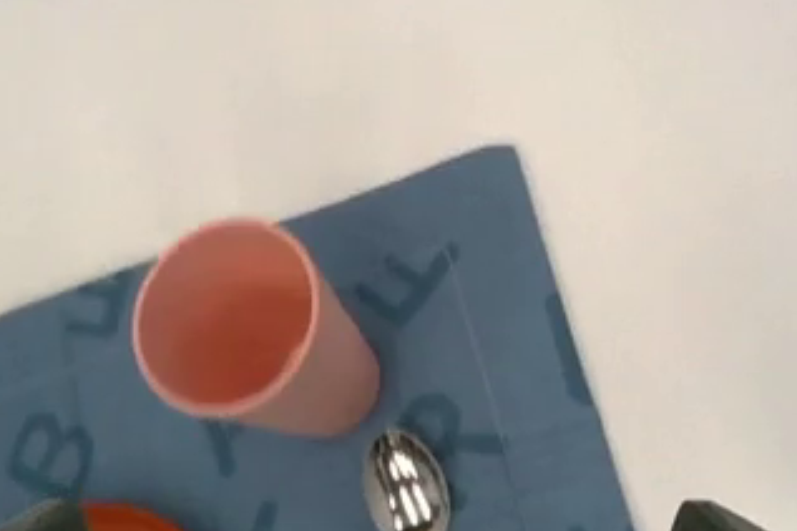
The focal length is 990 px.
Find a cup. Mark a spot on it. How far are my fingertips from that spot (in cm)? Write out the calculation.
Where the fingertips would meet: at (374, 515), depth ≈ 14.9 cm
Cup: at (245, 335), depth ≈ 49.1 cm
Forward = object depth − fingertip depth = 49.1 − 14.9 = 34.2 cm
Right of the fingertips ≈ -7.3 cm
Down from the fingertips ≈ -4.2 cm
Distance = √(forward² + right² + down²) = √(34.2² + (-7.3)² + (-4.2)²) = 35.2 cm
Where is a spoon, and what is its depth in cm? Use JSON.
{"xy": [403, 479], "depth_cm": 48.7}
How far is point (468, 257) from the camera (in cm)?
53.3
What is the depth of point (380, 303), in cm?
54.0
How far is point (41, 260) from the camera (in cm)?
61.6
